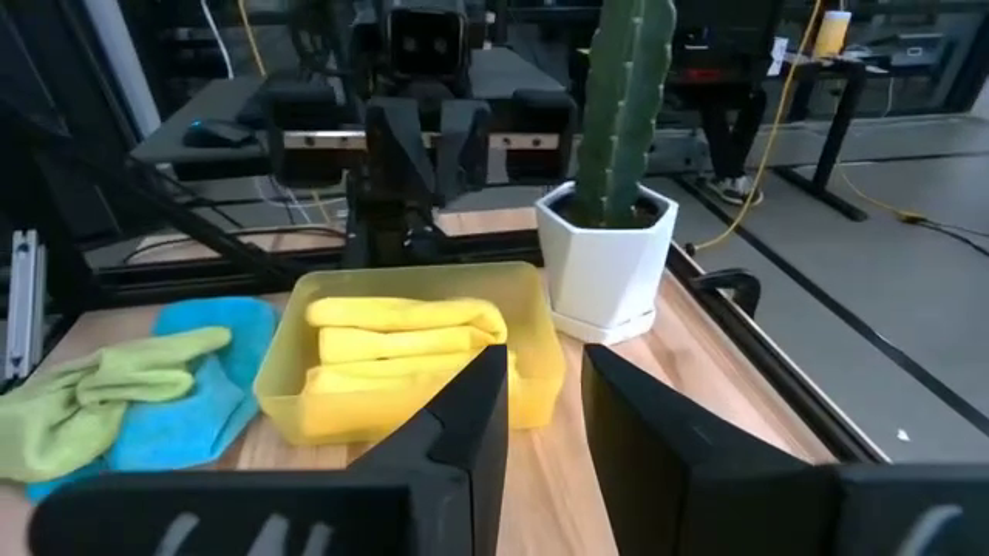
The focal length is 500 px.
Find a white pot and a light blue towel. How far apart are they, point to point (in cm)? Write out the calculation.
White pot: pixel (606, 255), depth ≈ 48.9 cm
Light blue towel: pixel (193, 386), depth ≈ 45.3 cm
Difference in the image plane ≈ 40.1 cm
Depth difference = 48.9 - 45.3 = 3.6 cm
Total distance = √(difference in the image plane² + depth difference²) = √(40.1² + 3.6²) = 40.3 cm
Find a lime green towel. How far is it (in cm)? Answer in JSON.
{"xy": [93, 393], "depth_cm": 41.6}
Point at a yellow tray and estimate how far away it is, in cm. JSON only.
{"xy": [535, 317], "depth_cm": 52.1}
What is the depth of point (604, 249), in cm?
48.4
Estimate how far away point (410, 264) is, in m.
0.635
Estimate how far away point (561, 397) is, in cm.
48.3
